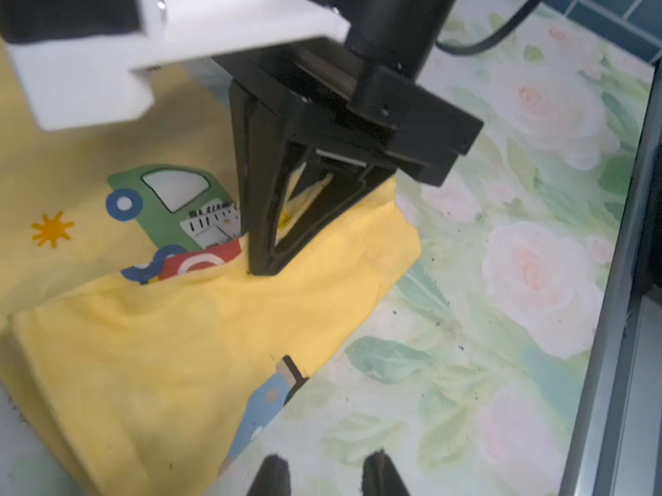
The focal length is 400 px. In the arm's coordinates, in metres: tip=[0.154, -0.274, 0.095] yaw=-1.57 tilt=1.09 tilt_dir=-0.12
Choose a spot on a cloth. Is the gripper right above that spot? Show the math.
Cloth: pixel (17, 212)
Where the gripper would land: (275, 489)
Offset right in the picture ~ -0.137 m
Offset up in the picture ~ 0.107 m
Picture right, in the arm's axes = (cos(yaw), sin(yaw)) = (cos(-1.57), sin(-1.57)) = (0.001, -1.000)
Picture up, in the arm's axes = (-sin(yaw), cos(yaw)) = (1.000, 0.001)
Move = offset right * picture right + offset up * picture up = -0.137 * (0.001, -1.000) + 0.107 * (1.000, 0.001) = (0.107, 0.137) m
Target = tip + move = (0.154, -0.274) + (0.107, 0.137) = (0.261, -0.137) m
Length of the move = sqrt(0.107**2 + 0.137**2) = 0.174 m
Lined up (within 0.02 m)? 0.174 >= 0.02, so no
